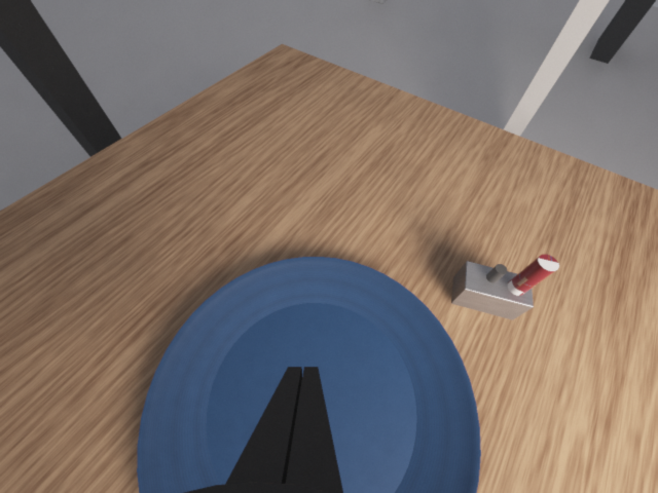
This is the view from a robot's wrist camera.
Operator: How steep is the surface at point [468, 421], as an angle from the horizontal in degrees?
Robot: 25°
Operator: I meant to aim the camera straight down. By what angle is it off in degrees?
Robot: 32°
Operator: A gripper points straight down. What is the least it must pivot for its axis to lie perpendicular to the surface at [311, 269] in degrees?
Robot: 22°
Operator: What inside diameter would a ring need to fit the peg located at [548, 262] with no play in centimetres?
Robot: 1.6 cm
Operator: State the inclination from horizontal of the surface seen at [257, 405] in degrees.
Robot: 0°
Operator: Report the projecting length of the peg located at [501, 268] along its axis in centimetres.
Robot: 1.9 cm
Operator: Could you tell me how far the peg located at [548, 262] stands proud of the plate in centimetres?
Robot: 5.0 cm
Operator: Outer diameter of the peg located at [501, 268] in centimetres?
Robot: 1.1 cm
